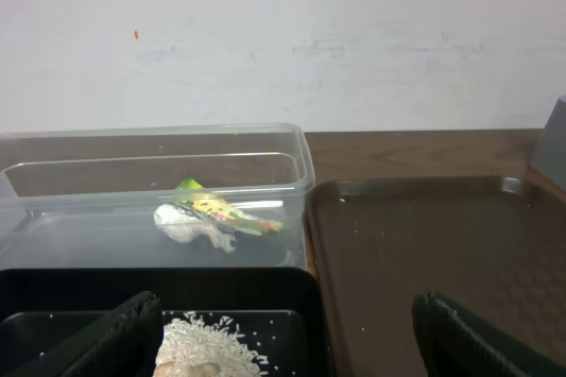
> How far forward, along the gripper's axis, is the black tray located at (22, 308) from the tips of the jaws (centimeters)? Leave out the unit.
14.0
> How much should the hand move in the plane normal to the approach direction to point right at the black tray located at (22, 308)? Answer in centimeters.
22.0 left and 14.5 down
